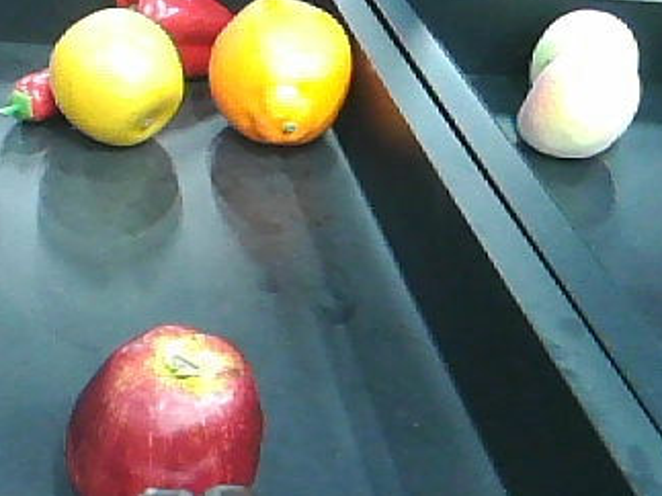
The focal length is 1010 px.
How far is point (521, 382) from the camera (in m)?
0.441
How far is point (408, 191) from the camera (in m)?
0.577
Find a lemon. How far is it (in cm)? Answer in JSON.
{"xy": [115, 76], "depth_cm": 61.6}
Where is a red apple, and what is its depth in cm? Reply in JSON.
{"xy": [164, 423], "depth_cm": 36.1}
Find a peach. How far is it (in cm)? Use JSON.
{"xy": [572, 80], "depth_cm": 67.4}
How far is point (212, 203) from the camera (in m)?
0.622
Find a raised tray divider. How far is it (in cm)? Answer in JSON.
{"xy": [503, 261], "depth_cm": 47.3}
